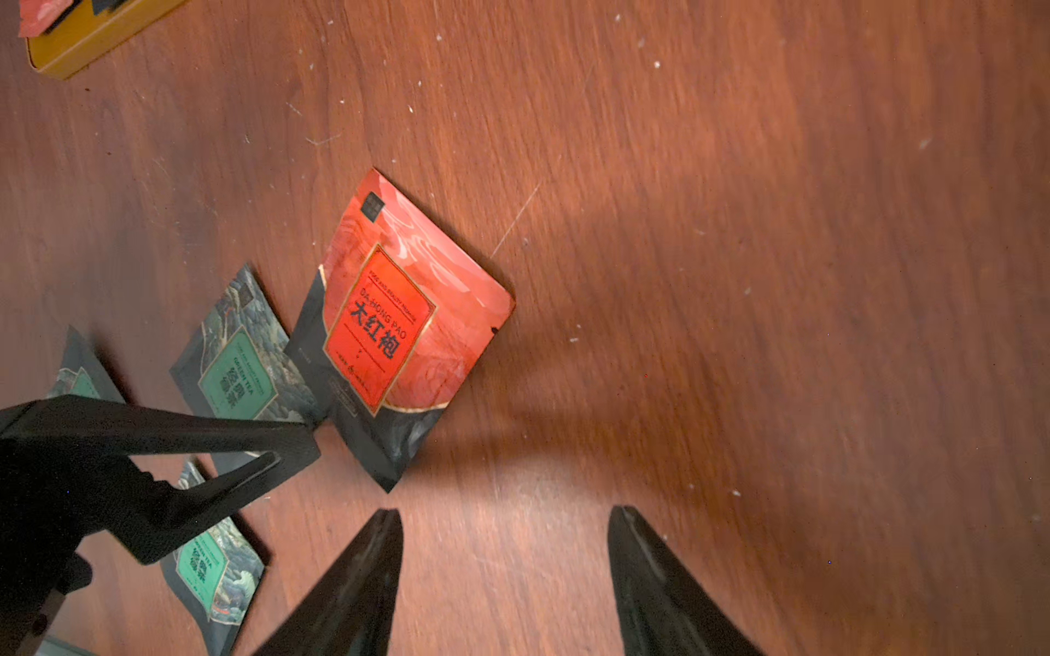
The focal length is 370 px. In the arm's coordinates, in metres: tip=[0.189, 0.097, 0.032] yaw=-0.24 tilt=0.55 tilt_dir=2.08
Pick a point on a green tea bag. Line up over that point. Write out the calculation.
Green tea bag: at (238, 364)
Spot straight below the gripper: (542, 481)
Error right in the image ~ -0.151 m
Error up in the image ~ 0.025 m
Image right, in the arm's axes = (cos(yaw), sin(yaw)) = (cos(-0.24), sin(-0.24)) = (0.971, -0.238)
Image up, in the arm's axes = (-sin(yaw), cos(yaw)) = (0.238, 0.971)
Move = error right * image right + error up * image up = -0.151 * (0.971, -0.238) + 0.025 * (0.238, 0.971) = (-0.141, 0.060) m
Target = tip + move = (0.189, 0.097) + (-0.141, 0.060) = (0.048, 0.157) m
Length of the move = sqrt((-0.141)**2 + 0.060**2) = 0.153 m
Lined up before the move (within 0.02 m)? 0.153 >= 0.02, so no
